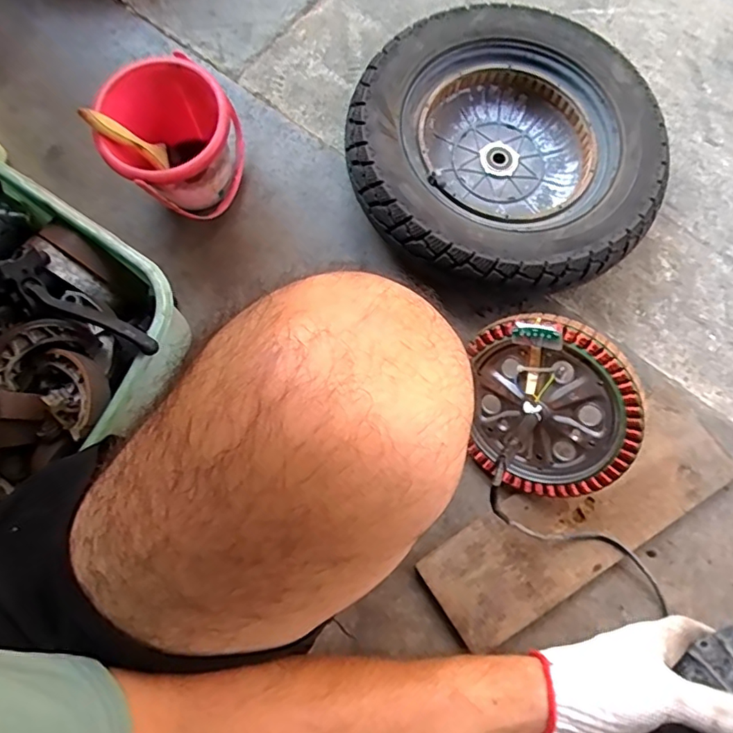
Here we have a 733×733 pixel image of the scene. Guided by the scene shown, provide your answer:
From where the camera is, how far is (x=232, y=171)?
2.243 ft

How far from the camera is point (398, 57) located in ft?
2.13

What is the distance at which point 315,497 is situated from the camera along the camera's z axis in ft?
0.59

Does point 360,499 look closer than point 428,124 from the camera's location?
Yes

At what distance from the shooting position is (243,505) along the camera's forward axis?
0.19 m

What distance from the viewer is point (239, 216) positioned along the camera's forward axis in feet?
2.31

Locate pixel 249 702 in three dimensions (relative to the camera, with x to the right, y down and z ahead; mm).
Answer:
(-62, 180, 290)

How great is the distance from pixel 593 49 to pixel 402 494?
73.0cm

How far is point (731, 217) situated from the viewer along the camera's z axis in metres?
0.76

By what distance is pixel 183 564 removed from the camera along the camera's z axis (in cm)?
20.7

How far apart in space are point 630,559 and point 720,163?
59.3 centimetres

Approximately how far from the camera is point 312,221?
2.363ft

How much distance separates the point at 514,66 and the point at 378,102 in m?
0.21

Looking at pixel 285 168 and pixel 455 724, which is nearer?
pixel 455 724

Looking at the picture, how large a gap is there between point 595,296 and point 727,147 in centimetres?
35.1

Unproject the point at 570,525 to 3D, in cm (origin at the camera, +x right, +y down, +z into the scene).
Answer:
(23.9, 18.6, 62.6)

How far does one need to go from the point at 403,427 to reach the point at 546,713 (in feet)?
0.88

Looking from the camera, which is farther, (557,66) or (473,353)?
(557,66)

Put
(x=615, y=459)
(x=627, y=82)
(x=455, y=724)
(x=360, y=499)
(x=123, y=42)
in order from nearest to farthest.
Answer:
(x=360, y=499) < (x=455, y=724) < (x=615, y=459) < (x=627, y=82) < (x=123, y=42)

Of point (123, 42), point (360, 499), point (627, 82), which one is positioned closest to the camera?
point (360, 499)

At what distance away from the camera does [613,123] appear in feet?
2.19

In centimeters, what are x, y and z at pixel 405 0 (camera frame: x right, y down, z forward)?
(6.2, -57.9, 83.0)

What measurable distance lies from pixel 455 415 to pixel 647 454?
1.779 feet
